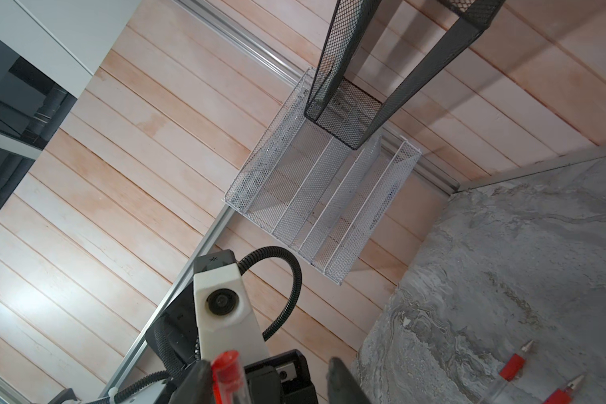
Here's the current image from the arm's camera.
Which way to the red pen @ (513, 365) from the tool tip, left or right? Right.
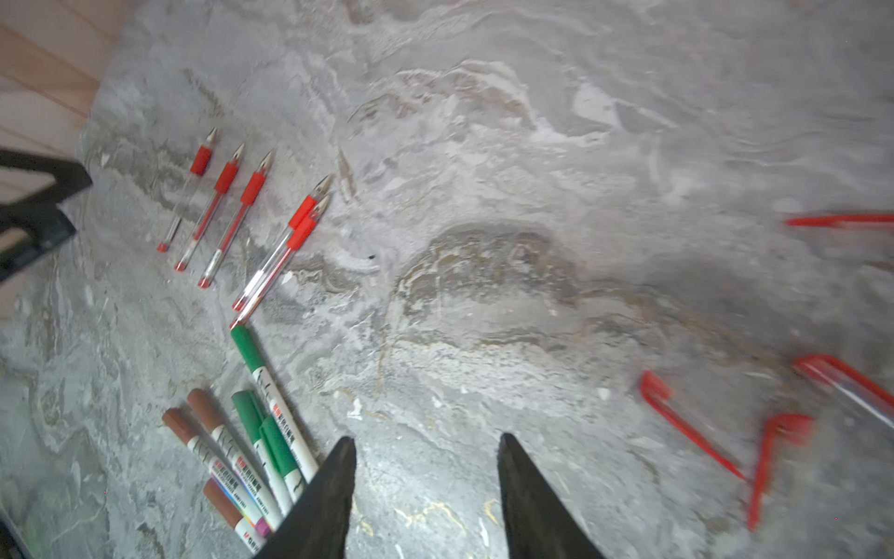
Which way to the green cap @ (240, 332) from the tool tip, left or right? Left.
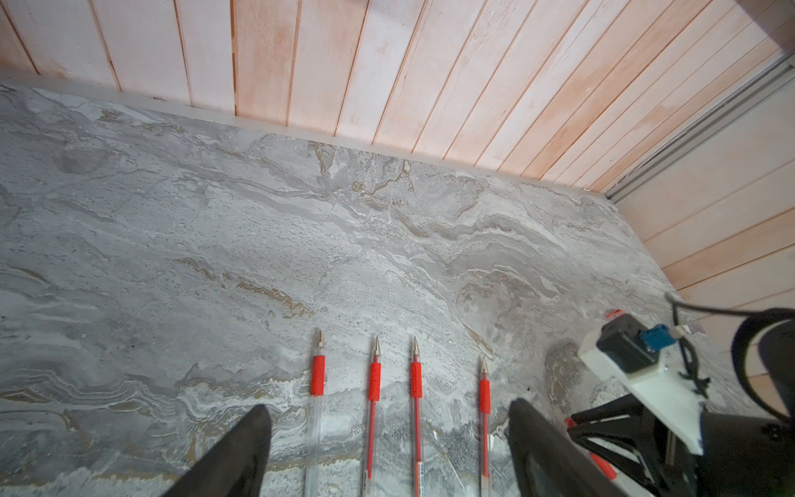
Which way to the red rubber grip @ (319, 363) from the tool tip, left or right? Left.
